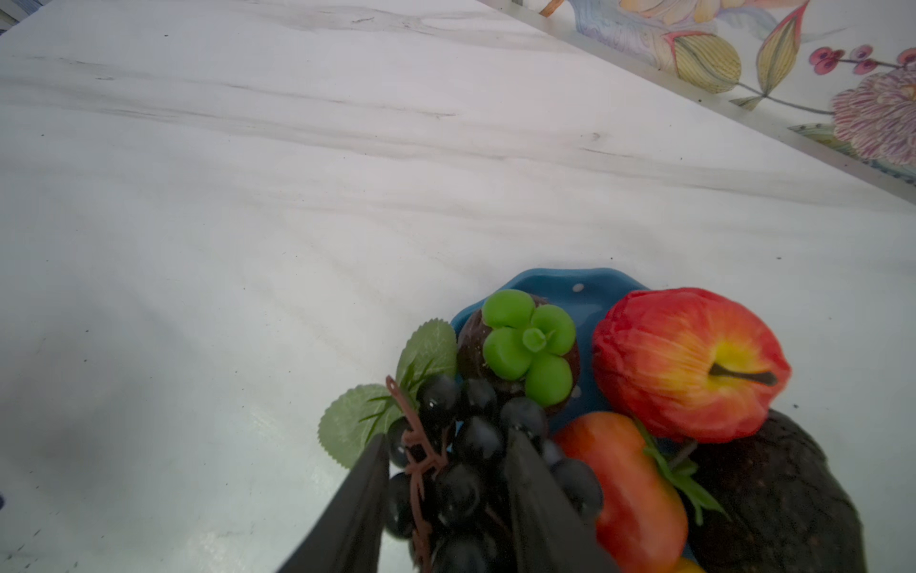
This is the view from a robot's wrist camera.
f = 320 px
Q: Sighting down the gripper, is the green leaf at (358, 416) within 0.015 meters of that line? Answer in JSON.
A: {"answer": false}
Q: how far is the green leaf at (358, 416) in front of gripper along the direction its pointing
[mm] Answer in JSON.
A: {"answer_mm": 23}
